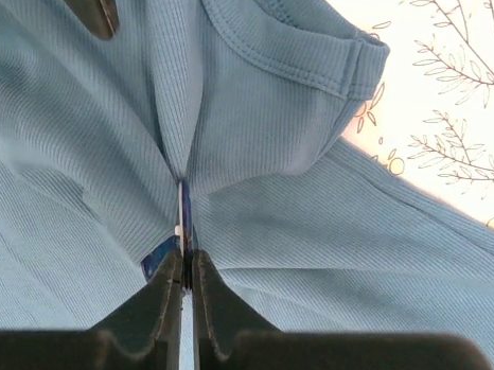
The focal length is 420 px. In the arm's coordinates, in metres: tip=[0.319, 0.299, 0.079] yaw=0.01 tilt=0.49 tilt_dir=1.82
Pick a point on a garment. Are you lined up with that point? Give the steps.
Garment: pixel (228, 85)
Where the gripper would land: (203, 206)
Gap right in the picture ≈ 0.011 m
Gap up in the picture ≈ 0.055 m
Picture right, in the arm's axes = (cos(yaw), sin(yaw)) = (cos(0.01), sin(0.01)) = (1.000, 0.010)
Picture up, in the arm's axes = (-sin(yaw), cos(yaw)) = (-0.010, 1.000)
Move = gap right * picture right + gap up * picture up = 0.011 * (1.000, 0.010) + 0.055 * (-0.010, 1.000) = (0.010, 0.055) m
Goal = tip + move = (0.319, 0.299) + (0.010, 0.055) = (0.329, 0.354) m
Distance to move = sqrt(0.010^2 + 0.055^2) = 0.056 m
Lined up (within 0.02 m)? 0.056 >= 0.02, so no
